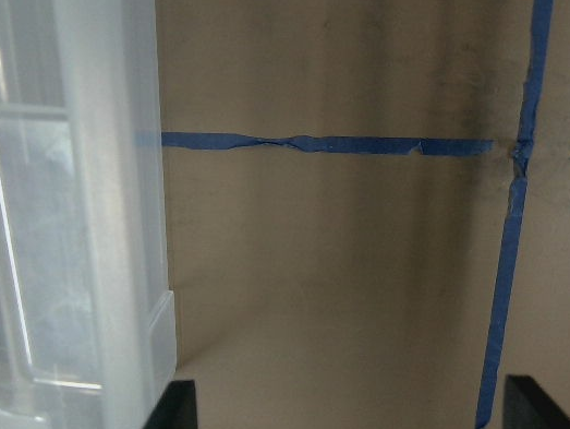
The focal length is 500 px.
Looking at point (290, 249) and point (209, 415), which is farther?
point (209, 415)

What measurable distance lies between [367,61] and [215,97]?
0.297ft

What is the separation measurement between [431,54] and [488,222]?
0.106 metres

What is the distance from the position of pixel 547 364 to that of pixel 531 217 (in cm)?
10.4

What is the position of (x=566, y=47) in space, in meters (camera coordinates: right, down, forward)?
(0.151, -0.090, 0.261)

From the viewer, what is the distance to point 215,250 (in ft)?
1.080

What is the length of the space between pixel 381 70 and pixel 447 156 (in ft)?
0.206

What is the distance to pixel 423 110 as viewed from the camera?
282 mm

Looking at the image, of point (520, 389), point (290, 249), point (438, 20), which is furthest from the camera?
point (290, 249)

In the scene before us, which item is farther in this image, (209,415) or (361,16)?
(209,415)

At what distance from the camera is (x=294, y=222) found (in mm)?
316

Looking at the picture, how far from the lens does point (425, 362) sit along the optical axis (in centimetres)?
33.6

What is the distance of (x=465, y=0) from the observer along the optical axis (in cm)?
26.1

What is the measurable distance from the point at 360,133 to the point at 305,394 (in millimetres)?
188

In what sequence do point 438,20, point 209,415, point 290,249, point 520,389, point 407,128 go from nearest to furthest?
point 520,389 → point 438,20 → point 407,128 → point 290,249 → point 209,415

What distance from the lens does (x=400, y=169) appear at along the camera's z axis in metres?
0.296

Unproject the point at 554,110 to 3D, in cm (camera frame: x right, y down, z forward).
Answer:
(15.0, -5.8, 27.2)

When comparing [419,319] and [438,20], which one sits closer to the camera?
[438,20]

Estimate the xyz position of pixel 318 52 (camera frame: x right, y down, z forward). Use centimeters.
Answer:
(1.9, -9.1, 28.0)

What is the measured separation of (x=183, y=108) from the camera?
30.1 centimetres

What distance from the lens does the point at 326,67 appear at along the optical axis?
0.925ft

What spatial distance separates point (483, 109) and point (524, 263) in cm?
10.0

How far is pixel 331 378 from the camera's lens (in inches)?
13.78
